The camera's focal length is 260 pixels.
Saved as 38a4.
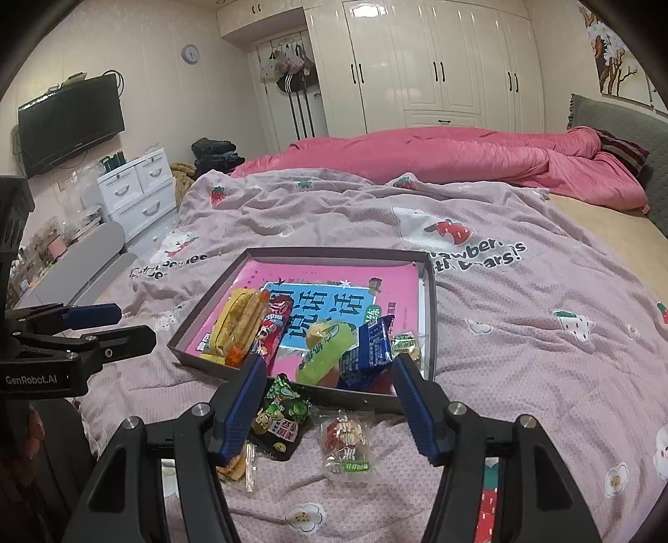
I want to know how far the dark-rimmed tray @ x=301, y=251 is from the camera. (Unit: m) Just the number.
0.411

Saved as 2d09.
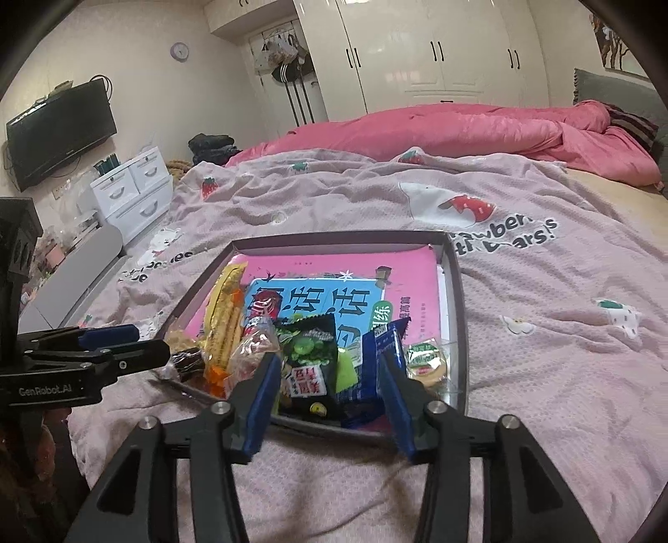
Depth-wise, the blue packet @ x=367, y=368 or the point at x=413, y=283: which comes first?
blue packet @ x=367, y=368

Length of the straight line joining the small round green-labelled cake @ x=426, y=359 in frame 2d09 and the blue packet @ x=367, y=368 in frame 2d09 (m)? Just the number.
0.043

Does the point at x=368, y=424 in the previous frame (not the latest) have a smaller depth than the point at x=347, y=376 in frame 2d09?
nope

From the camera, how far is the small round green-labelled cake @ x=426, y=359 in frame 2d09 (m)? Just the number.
0.166

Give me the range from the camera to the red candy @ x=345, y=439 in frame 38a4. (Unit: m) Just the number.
0.173

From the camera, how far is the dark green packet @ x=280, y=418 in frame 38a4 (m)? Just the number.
0.197

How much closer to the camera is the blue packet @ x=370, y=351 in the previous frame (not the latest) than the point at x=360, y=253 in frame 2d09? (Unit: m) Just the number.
0.098

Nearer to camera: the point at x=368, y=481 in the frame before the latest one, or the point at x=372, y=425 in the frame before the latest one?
point at x=368, y=481 in the frame before the latest one

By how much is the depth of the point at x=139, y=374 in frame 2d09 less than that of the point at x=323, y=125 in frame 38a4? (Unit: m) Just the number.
2.532

